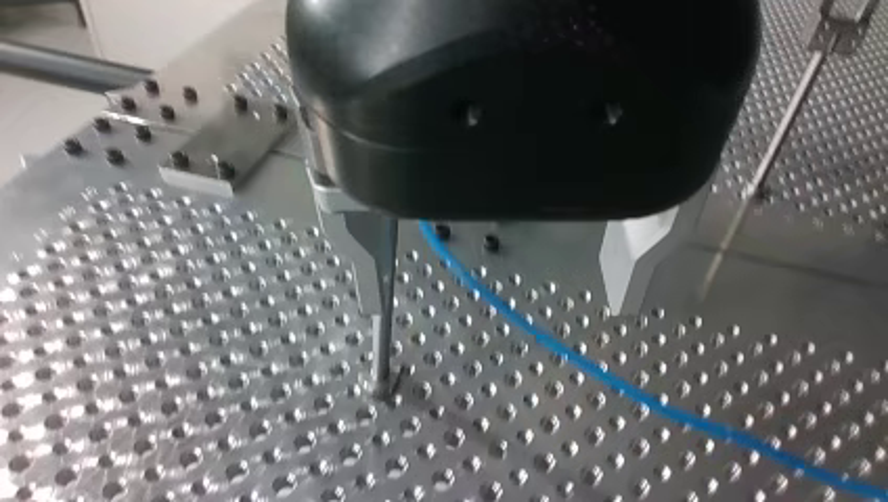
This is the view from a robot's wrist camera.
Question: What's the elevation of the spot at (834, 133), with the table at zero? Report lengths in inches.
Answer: 0.0 inches

